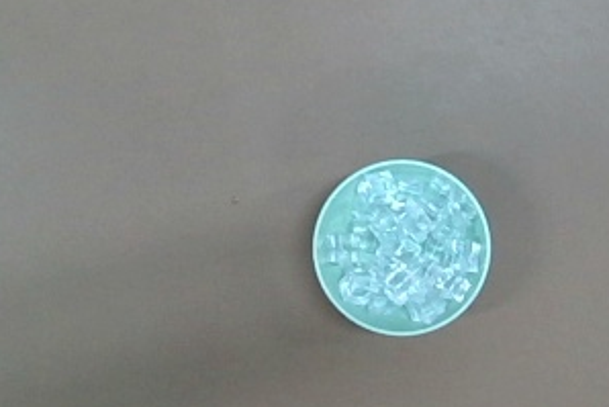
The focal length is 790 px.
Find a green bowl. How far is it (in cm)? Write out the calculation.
Location: (334, 217)
Edges: (402, 160), (402, 336)
Apparent size = 336 - 160 = 176 px
Physical size ~ 13.4 cm
Depth = focal length * physical size / apparent size = 790 * 13.4 / 176 = 60.1 cm
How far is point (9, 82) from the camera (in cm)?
63.6
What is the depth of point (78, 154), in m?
0.64
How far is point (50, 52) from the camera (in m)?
0.64
